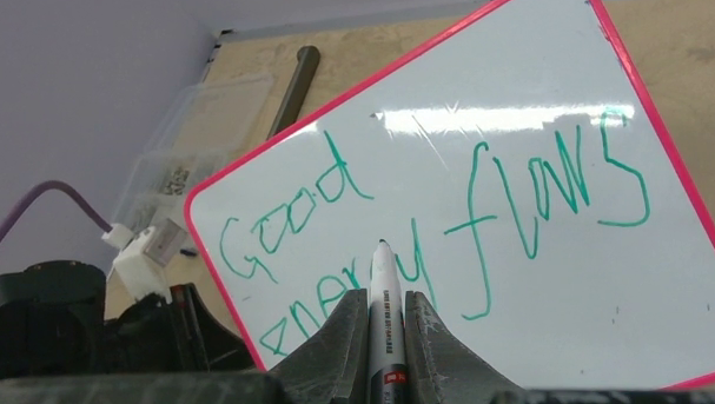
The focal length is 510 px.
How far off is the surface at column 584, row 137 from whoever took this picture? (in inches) ~12.3in
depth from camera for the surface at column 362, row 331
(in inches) ~4.2in
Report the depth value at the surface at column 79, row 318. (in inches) ~14.7in
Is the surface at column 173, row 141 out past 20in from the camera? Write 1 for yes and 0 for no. 1
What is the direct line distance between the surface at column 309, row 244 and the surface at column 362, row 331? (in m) ~0.292m
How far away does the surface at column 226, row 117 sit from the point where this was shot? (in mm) ~771mm
